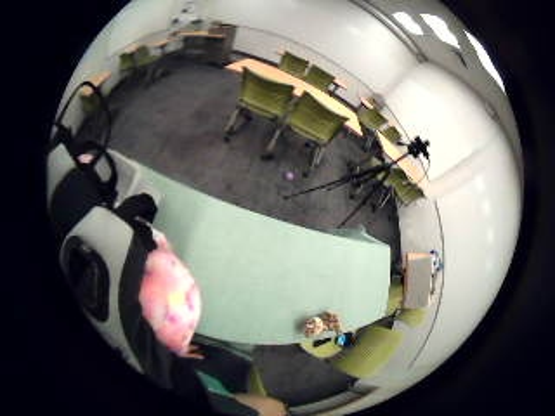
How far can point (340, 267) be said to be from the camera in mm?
505

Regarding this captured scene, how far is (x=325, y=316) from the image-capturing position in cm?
39.2

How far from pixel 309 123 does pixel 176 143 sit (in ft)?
4.869

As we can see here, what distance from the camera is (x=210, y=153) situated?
4.222 feet

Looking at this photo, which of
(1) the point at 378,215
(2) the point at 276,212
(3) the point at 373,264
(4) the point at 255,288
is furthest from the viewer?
(1) the point at 378,215

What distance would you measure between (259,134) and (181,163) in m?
1.046

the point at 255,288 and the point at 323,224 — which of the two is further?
the point at 323,224

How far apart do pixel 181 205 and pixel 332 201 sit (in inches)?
63.15

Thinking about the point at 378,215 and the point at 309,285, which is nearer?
the point at 309,285

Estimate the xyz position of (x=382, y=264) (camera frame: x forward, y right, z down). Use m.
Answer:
(0.612, 0.610, 0.389)

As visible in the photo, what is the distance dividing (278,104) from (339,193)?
1343mm

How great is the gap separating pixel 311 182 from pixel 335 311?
140.6 centimetres

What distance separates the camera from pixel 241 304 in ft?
1.084

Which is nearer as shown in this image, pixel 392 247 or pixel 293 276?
pixel 293 276

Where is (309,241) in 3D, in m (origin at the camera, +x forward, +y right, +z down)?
(0.499, 0.110, 0.165)

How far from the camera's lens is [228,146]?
140.2 cm

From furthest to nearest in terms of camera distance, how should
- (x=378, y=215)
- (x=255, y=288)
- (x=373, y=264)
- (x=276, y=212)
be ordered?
(x=378, y=215), (x=276, y=212), (x=373, y=264), (x=255, y=288)

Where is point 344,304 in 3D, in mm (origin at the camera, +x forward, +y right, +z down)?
(441, 276, 461)

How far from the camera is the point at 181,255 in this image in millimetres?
317

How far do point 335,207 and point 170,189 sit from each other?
65.50 inches

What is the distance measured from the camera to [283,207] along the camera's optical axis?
1368 millimetres

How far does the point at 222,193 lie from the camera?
1194 mm

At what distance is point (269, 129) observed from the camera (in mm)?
1755
